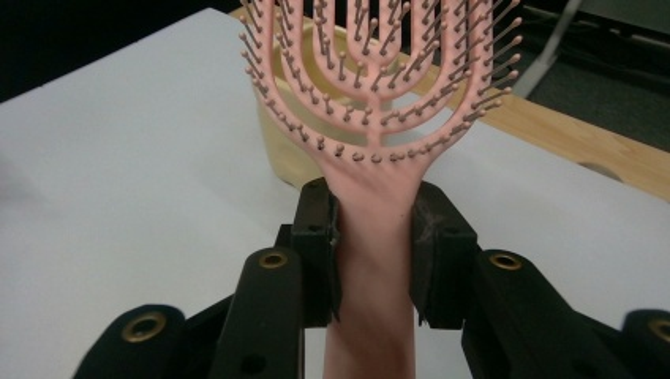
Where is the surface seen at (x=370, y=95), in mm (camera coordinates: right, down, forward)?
(9, -23, 82)

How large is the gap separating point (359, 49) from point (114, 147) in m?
0.334

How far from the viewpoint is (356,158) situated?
0.259ft

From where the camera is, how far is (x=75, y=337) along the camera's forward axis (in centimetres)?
22.6

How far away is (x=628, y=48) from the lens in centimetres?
149.4

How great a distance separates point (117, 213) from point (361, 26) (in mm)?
284

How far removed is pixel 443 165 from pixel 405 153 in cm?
25.2

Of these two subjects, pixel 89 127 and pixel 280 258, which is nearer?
pixel 280 258

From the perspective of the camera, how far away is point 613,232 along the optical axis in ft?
0.890

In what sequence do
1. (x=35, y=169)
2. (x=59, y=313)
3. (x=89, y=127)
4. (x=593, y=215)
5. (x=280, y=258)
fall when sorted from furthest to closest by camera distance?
(x=89, y=127)
(x=35, y=169)
(x=593, y=215)
(x=59, y=313)
(x=280, y=258)

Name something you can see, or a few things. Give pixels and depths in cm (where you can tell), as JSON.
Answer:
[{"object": "pink hairbrush", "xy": [378, 95], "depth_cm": 8.2}, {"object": "cream square cup", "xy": [293, 149]}]

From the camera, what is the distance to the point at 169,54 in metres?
0.435

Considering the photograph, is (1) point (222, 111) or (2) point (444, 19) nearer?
(2) point (444, 19)

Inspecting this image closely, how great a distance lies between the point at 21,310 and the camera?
237 millimetres

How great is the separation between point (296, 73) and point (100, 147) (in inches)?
13.03

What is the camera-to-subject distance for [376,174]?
0.080m

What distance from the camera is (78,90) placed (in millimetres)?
390

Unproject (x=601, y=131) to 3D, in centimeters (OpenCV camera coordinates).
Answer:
(29.6, -6.5, 37.6)
